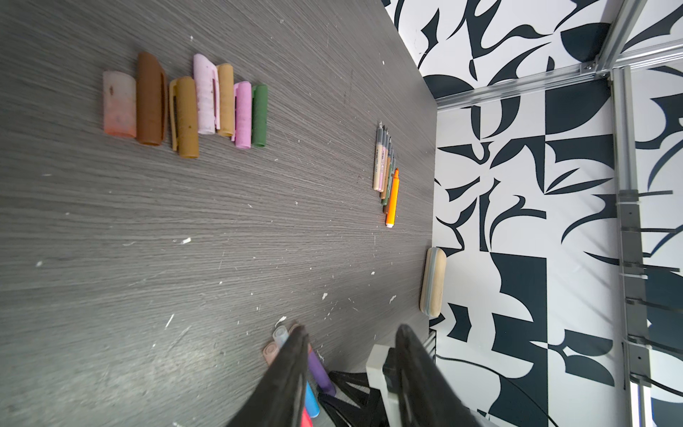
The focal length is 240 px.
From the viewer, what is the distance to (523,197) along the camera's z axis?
27.56 inches

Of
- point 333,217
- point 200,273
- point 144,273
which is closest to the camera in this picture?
point 144,273

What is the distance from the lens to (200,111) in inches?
7.55

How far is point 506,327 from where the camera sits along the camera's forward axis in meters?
0.683

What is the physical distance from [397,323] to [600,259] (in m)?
0.535

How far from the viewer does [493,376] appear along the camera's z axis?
68.5 centimetres

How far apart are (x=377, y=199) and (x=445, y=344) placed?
58.4 centimetres

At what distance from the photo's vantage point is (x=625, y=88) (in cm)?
59.0

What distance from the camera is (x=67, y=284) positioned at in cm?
14.3

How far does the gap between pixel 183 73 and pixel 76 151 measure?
8.8 centimetres

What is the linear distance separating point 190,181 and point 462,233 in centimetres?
77.5

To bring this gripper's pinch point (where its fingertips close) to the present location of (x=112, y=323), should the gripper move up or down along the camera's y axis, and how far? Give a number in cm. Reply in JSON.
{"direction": "down", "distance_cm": 2.4}

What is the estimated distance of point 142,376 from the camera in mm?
172

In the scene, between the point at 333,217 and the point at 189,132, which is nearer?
the point at 189,132

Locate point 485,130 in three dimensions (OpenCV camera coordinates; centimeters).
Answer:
(44.2, -22.4, 78.1)

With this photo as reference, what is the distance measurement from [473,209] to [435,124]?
11.35 inches

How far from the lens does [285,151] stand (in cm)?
27.8

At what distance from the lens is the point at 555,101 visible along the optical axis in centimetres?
68.7

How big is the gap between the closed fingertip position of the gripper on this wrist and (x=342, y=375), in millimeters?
294

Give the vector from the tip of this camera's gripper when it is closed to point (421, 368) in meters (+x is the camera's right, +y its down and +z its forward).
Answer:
(0.022, -0.006, -0.024)

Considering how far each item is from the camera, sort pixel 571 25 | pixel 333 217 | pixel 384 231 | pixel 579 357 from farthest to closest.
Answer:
pixel 579 357 > pixel 571 25 > pixel 384 231 > pixel 333 217

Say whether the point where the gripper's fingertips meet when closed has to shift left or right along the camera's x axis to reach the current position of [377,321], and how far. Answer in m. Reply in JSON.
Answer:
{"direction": "right", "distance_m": 0.054}

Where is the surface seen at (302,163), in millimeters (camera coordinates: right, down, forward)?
(-60, -48, 299)

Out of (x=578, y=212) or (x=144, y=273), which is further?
(x=578, y=212)

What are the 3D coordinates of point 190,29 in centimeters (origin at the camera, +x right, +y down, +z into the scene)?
(-13.2, -13.3, 19.5)

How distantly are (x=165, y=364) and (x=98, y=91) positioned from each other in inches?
7.32

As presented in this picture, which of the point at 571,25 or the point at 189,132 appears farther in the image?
the point at 571,25
